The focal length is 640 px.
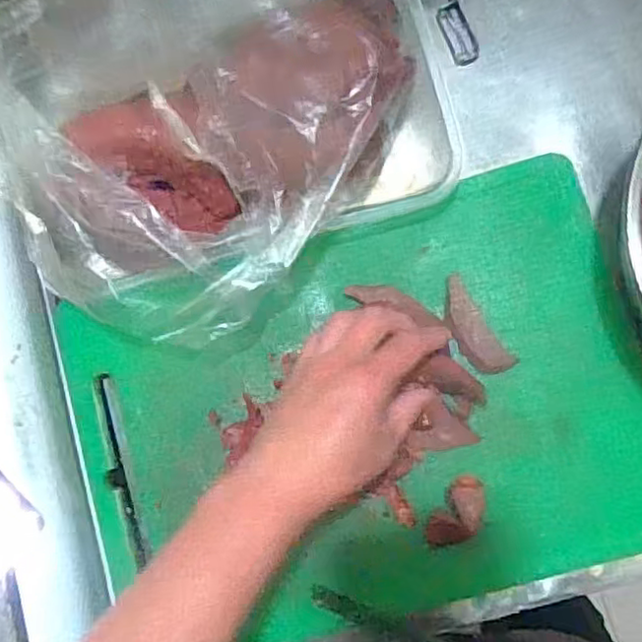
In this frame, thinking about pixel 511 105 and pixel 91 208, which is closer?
pixel 91 208

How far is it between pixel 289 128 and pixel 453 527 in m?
0.33

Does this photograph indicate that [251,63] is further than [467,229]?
No

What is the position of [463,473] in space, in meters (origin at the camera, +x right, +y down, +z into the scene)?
(0.112, 0.120, 0.509)

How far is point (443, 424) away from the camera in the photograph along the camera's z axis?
20.23 inches

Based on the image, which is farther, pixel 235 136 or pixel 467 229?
pixel 467 229

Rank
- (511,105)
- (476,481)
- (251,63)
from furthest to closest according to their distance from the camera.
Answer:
(511,105) > (476,481) > (251,63)

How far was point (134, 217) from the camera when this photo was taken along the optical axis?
0.48 meters

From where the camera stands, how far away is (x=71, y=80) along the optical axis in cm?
48.8

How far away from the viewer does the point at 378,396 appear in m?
0.42

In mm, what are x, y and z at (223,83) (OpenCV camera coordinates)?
(-72, -176, 466)

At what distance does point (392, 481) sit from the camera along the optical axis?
1.687ft

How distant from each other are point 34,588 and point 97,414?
14.5 cm

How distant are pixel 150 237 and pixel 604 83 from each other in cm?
40.9

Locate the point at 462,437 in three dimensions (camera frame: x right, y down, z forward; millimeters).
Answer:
(112, 92, 512)

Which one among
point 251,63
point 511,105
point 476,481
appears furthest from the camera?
point 511,105

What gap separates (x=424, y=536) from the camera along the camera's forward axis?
0.51 m

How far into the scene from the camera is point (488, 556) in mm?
508

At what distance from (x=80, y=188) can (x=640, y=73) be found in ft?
1.57

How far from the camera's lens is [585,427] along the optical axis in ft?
1.71

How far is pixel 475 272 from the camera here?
0.54 meters

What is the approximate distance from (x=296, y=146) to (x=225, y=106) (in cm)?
6.0
